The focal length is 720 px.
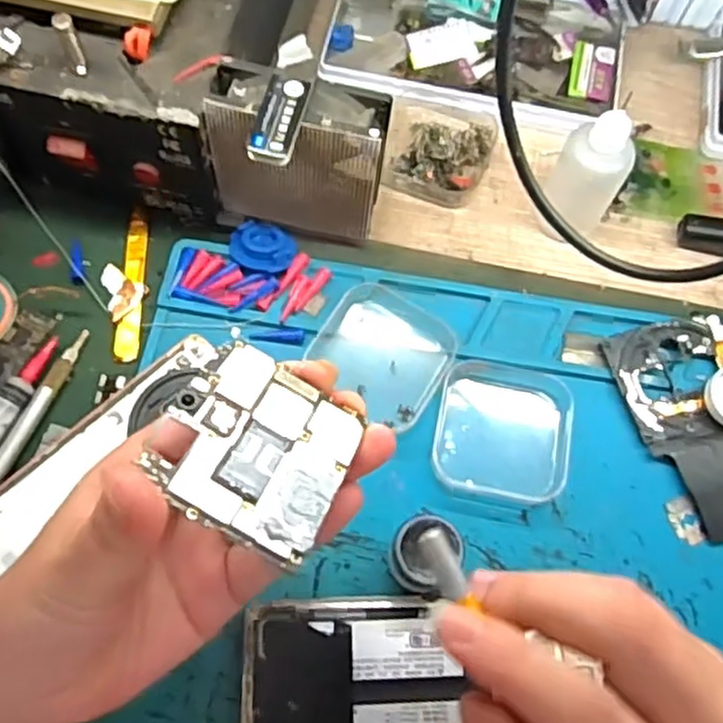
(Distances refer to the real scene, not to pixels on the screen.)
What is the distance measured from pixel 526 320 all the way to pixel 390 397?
0.272 feet

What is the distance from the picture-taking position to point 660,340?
1.208 ft

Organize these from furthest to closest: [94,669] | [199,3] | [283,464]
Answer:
[199,3] > [94,669] > [283,464]

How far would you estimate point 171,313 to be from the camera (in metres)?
0.371

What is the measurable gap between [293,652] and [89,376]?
0.165 meters

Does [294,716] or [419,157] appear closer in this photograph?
[294,716]

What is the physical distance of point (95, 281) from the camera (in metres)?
0.375

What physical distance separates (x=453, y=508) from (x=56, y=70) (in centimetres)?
26.6

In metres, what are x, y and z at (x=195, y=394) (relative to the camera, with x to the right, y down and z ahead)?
(-0.053, 0.010, 0.230)

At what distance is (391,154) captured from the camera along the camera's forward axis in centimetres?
42.1

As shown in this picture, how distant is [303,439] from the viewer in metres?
0.235

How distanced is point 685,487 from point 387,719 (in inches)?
6.87

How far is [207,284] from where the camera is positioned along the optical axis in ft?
1.229

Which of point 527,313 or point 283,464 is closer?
point 283,464

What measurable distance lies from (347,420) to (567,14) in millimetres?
358

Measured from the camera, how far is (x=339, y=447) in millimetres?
239

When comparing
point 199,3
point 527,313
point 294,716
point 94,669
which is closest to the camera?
point 94,669

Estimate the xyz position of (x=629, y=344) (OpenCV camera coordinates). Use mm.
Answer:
(136, -9, 367)

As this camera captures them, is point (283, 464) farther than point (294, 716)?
No

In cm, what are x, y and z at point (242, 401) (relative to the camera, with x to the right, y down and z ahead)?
(-3.9, 1.3, 23.6)

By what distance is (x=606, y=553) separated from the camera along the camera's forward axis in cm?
33.7

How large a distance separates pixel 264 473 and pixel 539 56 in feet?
1.110

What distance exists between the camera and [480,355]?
1.197 feet
